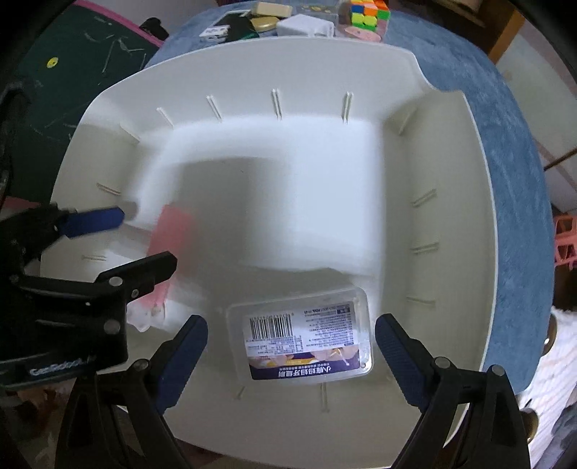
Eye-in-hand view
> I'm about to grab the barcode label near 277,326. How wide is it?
1.4 cm
